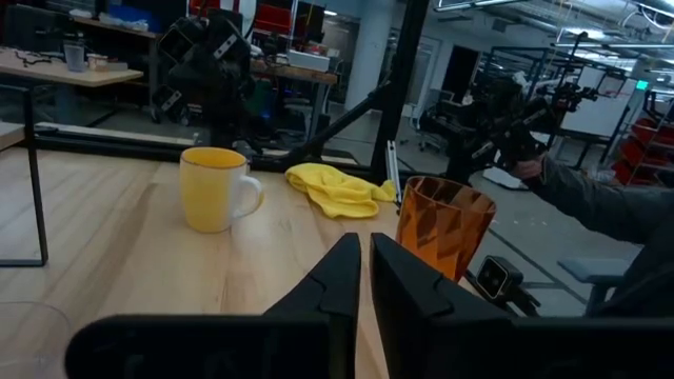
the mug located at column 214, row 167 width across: 105mm
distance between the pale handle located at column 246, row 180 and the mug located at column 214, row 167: 49mm
